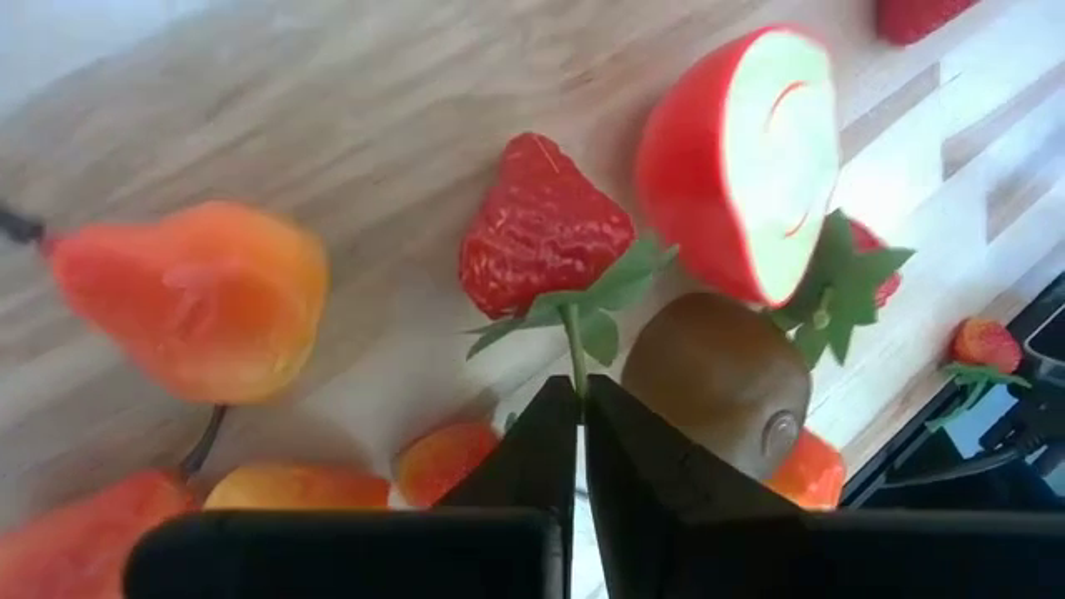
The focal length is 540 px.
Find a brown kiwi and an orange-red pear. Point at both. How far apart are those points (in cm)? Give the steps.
Brown kiwi: at (716, 375), depth ≈ 12.5 cm
Orange-red pear: at (193, 300), depth ≈ 6.8 cm
Offset across the image ≈ 8.7 cm
Depth offset = 12.5 - 6.8 = 5.7 cm
Straight-line distance = √(offset across the image² + depth offset²) = √(8.7² + 5.7²) = 10.4 cm
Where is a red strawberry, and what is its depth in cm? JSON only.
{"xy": [541, 225], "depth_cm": 9.1}
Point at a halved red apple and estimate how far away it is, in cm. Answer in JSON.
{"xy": [741, 167], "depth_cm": 9.5}
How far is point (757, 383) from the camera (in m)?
0.12
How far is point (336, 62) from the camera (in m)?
0.09
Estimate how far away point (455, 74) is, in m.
0.10
